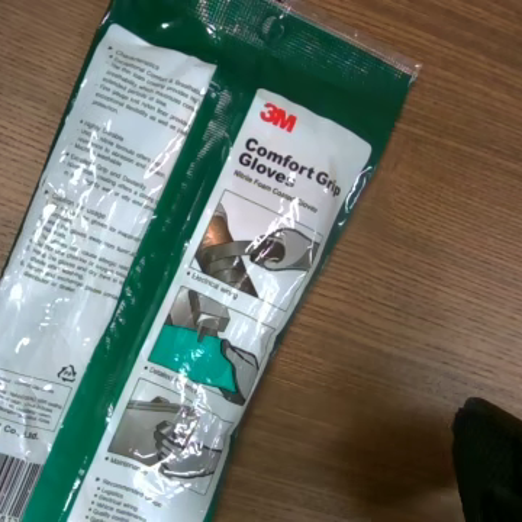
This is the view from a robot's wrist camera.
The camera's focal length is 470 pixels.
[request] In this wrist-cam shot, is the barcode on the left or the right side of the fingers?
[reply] That's left.
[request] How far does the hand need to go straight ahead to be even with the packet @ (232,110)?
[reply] About 0.144 m, forward only.
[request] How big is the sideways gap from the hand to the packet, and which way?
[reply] Maybe 0.010 m right.
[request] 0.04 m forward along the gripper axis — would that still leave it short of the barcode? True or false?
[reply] True
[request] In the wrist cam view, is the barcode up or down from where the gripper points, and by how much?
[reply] Roughly 0.110 m down.
